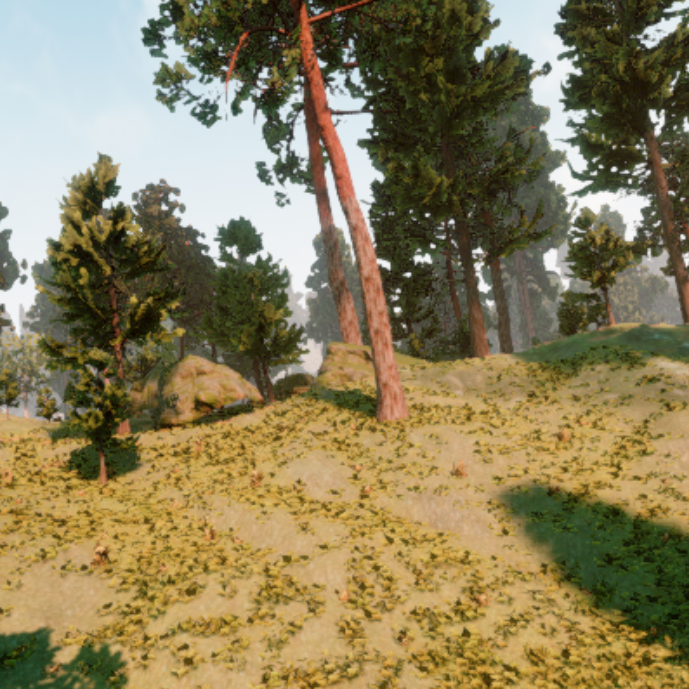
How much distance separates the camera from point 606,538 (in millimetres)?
20918

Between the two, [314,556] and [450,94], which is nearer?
[314,556]

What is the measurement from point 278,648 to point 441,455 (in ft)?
42.3

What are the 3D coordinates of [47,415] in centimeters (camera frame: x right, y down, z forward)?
(-2316, 559, 4039)

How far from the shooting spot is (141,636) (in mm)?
14779

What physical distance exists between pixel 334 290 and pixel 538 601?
33.1m

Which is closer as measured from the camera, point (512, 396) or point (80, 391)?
point (80, 391)

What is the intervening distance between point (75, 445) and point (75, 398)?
5.58 meters

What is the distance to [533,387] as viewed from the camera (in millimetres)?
33737

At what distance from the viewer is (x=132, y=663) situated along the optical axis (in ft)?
46.0

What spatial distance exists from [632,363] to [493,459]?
1243 cm

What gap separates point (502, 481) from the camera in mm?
24047

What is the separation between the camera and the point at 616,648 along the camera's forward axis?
16.7m

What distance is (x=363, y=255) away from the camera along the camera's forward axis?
30120mm

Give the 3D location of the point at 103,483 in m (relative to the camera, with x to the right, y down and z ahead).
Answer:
(-11.07, 6.39, 23.91)

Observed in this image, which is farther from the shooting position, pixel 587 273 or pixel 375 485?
pixel 587 273

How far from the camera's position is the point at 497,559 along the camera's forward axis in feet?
65.6

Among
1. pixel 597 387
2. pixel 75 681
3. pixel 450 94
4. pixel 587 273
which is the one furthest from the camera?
pixel 450 94

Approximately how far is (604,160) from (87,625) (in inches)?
1893

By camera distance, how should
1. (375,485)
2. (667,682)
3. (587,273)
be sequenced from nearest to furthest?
(667,682), (375,485), (587,273)

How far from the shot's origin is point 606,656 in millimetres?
16176

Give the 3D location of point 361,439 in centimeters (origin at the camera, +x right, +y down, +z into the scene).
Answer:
(73, 484, 2792)

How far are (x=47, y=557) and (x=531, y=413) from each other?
24073 millimetres
